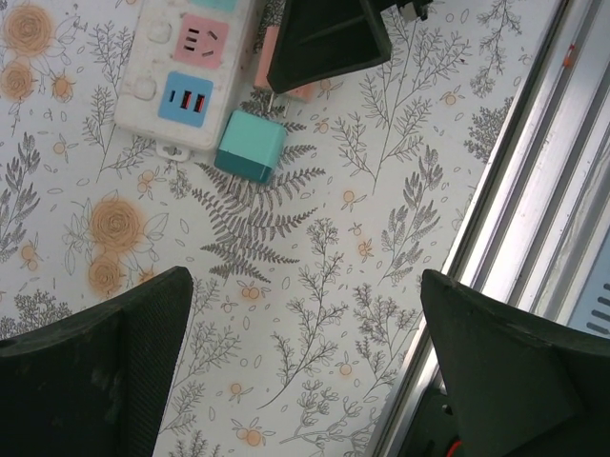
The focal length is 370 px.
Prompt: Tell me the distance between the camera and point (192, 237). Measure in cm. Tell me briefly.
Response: Depth: 29.8 cm.

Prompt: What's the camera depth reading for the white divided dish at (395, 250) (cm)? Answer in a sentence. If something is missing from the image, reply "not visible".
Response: not visible

